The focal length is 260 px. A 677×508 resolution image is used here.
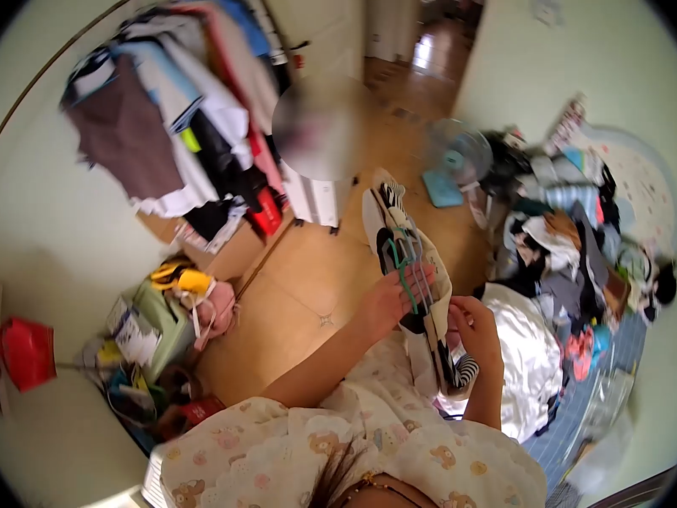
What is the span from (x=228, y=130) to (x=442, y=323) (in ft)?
2.516

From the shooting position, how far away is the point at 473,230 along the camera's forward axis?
1.558 metres

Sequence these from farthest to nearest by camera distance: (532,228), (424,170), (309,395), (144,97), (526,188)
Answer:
1. (424,170)
2. (526,188)
3. (532,228)
4. (144,97)
5. (309,395)

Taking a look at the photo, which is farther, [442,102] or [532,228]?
[442,102]

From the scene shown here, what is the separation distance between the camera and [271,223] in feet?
5.066

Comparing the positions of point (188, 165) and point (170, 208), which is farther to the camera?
point (170, 208)

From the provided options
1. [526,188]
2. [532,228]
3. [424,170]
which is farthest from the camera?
[424,170]

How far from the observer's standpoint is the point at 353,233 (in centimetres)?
153.6

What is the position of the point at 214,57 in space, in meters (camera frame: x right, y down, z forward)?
(-0.357, -0.574, 0.533)

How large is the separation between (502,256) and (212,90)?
1.378 m

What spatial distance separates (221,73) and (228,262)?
1000 mm

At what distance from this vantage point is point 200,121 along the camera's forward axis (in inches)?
24.66

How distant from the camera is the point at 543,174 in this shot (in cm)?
105.2

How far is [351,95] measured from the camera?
4.859ft

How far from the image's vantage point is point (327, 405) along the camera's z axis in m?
0.391

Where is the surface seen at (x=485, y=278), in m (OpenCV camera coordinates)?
(0.829, 0.134, 1.302)

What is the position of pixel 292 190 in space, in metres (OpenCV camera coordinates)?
(-0.235, -0.325, 1.298)

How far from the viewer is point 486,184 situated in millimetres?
1346

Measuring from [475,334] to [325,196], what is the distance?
101.6cm

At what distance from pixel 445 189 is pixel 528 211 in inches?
26.63

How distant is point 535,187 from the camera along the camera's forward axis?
106.6cm

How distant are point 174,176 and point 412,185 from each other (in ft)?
4.867

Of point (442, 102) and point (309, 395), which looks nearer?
point (309, 395)
